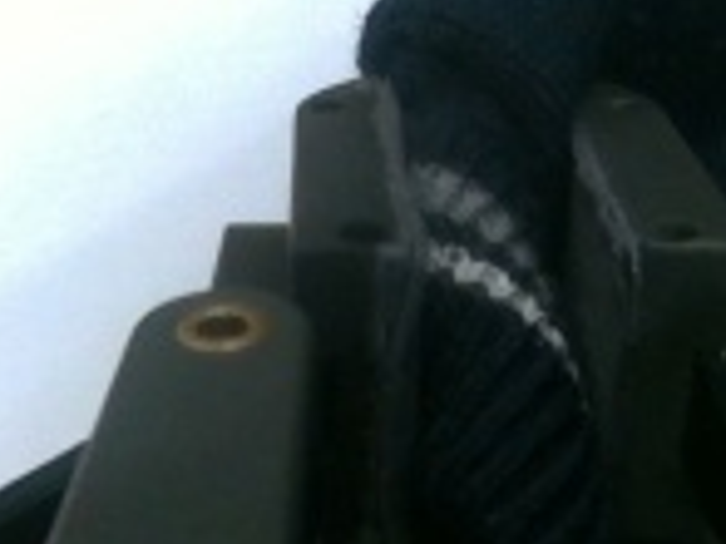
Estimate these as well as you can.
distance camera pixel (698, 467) 8.7 centimeters
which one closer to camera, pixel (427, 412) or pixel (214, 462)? pixel (214, 462)
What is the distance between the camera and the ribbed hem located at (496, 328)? 9.3 centimeters
